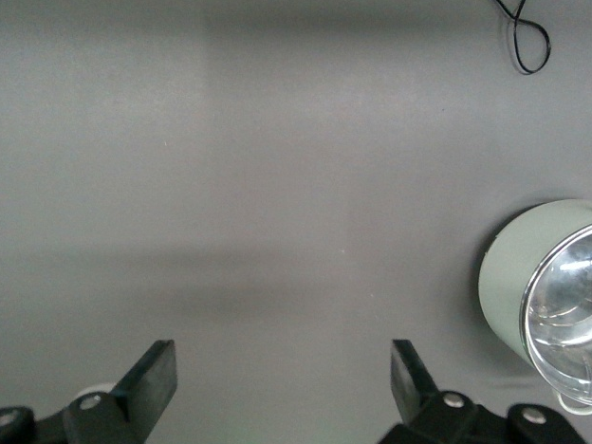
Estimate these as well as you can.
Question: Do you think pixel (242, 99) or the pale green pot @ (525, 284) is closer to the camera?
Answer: The pale green pot @ (525, 284) is closer.

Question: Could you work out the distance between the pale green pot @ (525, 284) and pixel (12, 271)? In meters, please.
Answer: Around 0.73 meters.

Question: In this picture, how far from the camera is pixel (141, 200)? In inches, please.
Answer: Its depth is about 21 inches.

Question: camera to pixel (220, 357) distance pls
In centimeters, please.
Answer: About 59 centimeters from the camera.

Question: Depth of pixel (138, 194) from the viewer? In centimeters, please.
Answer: Its depth is about 54 centimeters.

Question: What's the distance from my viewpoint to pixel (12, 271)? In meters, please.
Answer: Estimated at 0.57 meters.

